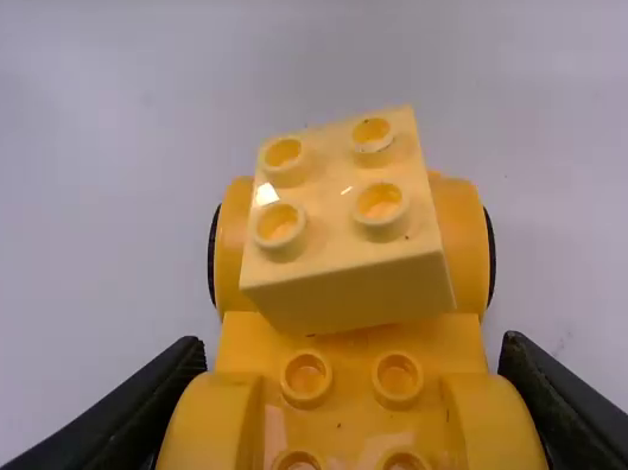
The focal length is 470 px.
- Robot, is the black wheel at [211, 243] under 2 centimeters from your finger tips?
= no
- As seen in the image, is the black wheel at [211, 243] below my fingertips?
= no
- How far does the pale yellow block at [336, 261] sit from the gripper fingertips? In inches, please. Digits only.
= 1.3
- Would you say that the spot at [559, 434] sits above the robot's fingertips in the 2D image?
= no
